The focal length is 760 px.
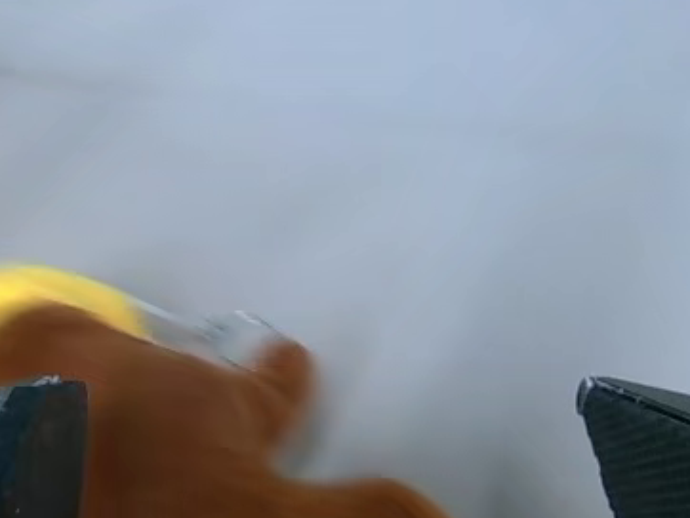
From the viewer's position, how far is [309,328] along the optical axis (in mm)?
197

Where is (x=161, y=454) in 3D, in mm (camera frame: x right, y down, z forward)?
(-26, 28, 104)

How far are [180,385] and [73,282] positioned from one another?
5.8cm

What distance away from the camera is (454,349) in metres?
0.191

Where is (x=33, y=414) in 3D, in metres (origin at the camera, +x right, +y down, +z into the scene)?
(-0.033, 0.016, 0.075)

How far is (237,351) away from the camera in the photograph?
188 millimetres

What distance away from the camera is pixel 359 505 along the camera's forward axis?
0.115 m

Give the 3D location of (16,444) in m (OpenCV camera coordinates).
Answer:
(-0.032, 0.018, 0.069)

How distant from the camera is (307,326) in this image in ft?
0.647

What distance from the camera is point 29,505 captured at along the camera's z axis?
0.070 m

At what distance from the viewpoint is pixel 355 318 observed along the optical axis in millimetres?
199

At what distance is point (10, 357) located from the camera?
11.5cm

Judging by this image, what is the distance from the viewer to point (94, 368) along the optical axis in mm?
114
